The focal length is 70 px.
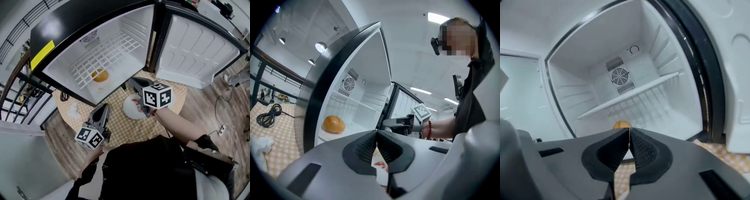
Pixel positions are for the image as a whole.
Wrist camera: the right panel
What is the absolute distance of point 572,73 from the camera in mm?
285

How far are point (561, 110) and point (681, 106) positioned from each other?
0.417 meters

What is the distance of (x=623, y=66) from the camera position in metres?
0.344

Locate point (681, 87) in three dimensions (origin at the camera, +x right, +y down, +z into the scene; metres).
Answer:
(0.167, -0.035, 0.180)

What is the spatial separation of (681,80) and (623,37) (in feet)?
0.902

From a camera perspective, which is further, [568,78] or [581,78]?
[581,78]

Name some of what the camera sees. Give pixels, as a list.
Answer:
- bun [622, 125]

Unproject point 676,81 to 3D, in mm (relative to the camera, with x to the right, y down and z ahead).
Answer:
(162, -57, 200)

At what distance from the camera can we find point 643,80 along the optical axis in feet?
1.114

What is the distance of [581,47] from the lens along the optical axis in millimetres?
211

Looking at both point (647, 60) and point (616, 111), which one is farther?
point (616, 111)

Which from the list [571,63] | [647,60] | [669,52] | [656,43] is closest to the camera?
[669,52]

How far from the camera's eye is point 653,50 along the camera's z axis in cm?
23.6

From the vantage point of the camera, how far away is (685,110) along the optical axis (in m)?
0.208

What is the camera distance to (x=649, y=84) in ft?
0.593

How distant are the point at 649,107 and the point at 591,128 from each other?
0.952 feet

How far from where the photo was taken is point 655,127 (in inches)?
10.75

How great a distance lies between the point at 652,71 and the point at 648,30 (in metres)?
0.185
